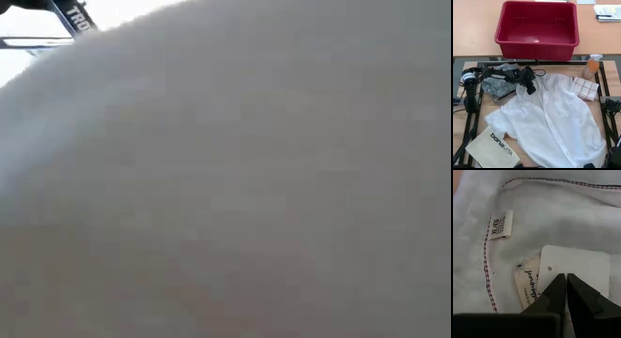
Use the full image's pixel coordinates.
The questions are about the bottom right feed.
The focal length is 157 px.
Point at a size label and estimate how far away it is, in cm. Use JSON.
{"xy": [501, 224], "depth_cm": 11.2}
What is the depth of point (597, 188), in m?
0.119
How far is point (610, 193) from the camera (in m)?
0.119
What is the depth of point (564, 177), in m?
0.121
